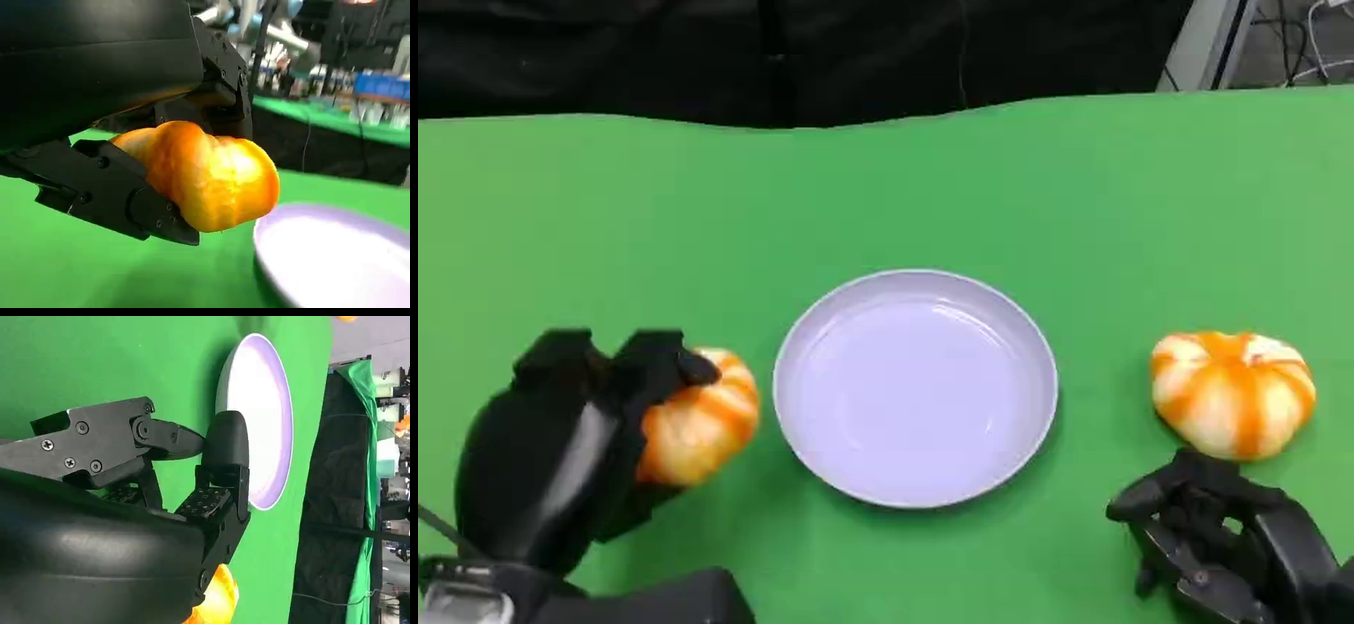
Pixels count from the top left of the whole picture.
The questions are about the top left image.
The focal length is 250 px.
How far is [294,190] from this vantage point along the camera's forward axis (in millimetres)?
423

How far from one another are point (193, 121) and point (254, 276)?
2.432ft

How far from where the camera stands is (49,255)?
20.5 cm

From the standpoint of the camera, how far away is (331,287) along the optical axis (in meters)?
0.209

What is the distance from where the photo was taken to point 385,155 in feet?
2.891

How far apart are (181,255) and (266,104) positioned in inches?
30.91

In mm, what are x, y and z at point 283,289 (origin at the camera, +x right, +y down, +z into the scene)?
(51, 92, 171)

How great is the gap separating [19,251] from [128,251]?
0.284 ft

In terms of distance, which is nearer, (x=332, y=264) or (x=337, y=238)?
(x=332, y=264)

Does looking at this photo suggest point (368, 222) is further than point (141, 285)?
Yes

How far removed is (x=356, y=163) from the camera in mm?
904

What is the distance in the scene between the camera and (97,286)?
0.598 feet

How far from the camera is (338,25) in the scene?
218.9cm

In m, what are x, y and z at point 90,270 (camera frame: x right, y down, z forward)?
(-0.092, 0.091, 0.196)

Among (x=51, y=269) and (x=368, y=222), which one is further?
(x=368, y=222)

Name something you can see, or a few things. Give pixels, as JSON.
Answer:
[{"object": "bread", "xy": [212, 172]}]

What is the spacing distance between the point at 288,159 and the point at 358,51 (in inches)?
70.33

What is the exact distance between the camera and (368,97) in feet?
3.146
